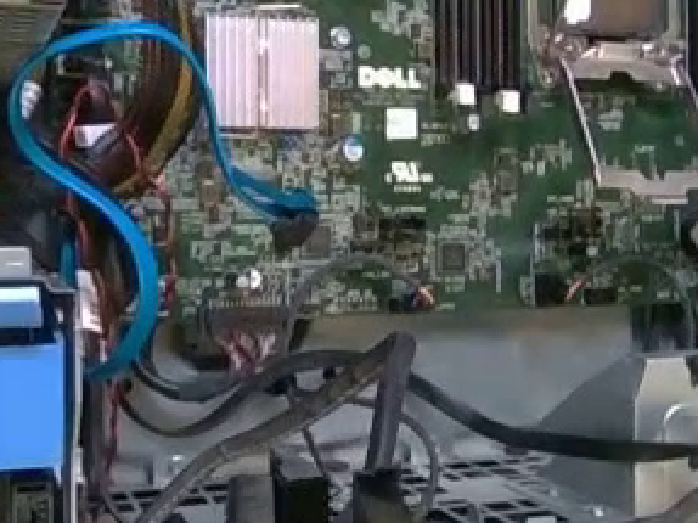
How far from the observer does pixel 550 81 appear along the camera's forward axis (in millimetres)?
407

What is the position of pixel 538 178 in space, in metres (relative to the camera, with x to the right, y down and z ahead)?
(0.077, -0.034, 0.409)

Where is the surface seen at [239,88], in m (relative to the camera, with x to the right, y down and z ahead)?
(-0.040, -0.063, 0.346)

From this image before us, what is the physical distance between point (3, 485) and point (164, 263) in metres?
0.150

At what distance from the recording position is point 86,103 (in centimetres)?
30.0

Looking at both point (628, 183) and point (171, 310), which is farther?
point (628, 183)

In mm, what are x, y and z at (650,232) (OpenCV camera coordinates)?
(129, -13, 433)

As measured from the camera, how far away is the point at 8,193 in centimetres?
26.9

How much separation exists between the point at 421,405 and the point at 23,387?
0.225 meters

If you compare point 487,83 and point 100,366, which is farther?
point 487,83

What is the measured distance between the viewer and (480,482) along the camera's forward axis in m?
0.369

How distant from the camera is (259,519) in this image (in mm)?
148

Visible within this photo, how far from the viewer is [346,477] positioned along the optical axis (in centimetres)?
36.8

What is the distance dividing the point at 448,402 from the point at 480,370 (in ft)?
0.089

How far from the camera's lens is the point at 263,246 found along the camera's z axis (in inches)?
14.15

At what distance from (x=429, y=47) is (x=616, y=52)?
85 mm

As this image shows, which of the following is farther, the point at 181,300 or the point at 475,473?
the point at 475,473

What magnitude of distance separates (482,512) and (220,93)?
0.171 metres

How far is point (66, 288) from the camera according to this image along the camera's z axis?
0.663ft

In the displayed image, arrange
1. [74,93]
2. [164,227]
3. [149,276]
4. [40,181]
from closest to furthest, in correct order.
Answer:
[149,276]
[40,181]
[74,93]
[164,227]

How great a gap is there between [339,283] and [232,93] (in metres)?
0.084

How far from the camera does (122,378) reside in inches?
13.61

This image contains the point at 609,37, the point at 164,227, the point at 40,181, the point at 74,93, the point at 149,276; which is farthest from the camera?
the point at 609,37
